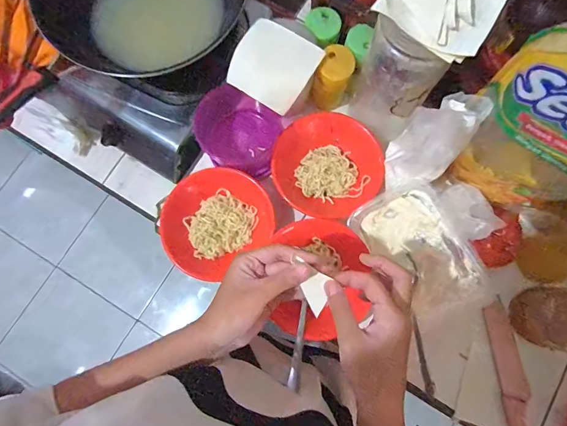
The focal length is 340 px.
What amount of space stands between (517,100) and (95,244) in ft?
4.83

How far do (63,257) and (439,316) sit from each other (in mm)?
1436

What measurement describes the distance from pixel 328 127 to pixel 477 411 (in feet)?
1.39

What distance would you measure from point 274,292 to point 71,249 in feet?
4.51

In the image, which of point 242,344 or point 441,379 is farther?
point 441,379

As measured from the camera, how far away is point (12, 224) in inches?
57.94

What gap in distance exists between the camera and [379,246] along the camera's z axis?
0.47 meters

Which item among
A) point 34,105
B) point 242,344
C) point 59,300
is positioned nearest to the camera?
point 242,344

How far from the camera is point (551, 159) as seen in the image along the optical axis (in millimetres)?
342

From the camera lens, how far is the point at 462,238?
44.0 centimetres

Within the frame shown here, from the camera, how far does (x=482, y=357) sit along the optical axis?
44.9 centimetres

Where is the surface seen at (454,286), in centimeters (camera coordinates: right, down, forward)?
(22.3, 9.6, 44.6)

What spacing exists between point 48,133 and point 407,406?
1.46 metres

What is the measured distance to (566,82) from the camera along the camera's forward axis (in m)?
0.27

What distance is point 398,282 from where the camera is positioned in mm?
312

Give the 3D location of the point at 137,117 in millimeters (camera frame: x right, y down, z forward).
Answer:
(-275, -178, 644)

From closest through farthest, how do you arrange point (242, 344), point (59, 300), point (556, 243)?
point (242, 344) → point (556, 243) → point (59, 300)

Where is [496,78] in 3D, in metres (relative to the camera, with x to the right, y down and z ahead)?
(0.200, -0.126, 0.325)

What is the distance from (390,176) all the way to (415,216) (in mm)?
64

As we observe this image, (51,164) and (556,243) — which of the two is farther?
(51,164)

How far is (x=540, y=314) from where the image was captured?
442mm

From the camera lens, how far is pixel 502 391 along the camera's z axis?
44.1 centimetres

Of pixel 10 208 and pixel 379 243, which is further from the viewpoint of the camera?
pixel 10 208
